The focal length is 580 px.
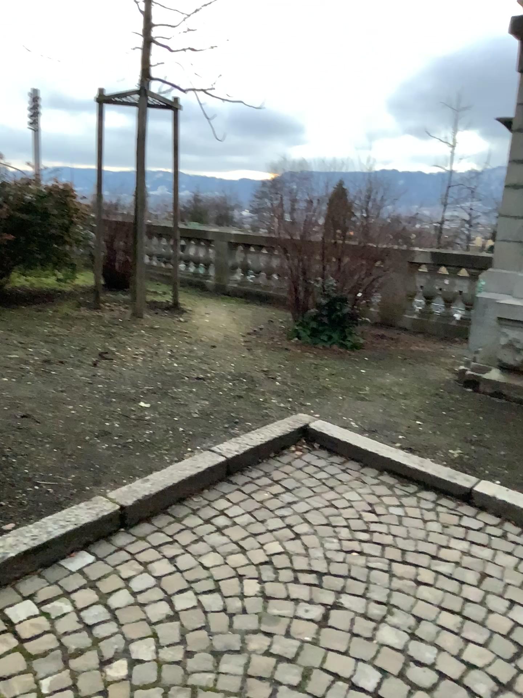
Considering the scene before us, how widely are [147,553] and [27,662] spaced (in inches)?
26.3

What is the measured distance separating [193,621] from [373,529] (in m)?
1.02

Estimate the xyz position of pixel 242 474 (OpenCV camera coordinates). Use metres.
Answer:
(-0.10, 0.74, 3.19)

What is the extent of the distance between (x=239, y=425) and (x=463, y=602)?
5.62 ft

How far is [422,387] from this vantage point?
4.53 meters

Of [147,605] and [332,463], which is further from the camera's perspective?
[332,463]

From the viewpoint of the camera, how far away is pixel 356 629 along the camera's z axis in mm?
2082

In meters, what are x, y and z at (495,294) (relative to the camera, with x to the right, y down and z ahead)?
(1.92, -0.38, 4.70)

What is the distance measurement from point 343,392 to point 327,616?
7.57 ft

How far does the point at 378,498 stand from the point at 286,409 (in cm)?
109

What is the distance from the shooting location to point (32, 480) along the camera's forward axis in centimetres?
277

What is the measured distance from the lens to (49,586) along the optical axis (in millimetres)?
2191

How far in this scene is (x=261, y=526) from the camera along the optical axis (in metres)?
2.71

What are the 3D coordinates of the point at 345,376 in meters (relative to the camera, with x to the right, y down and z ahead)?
(0.69, 0.28, 4.68)

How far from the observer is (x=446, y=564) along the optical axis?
2.49 m

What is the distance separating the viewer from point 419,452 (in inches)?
134

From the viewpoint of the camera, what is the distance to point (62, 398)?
3.70 metres

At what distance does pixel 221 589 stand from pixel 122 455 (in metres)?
1.08

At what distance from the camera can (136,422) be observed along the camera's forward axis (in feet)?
11.4
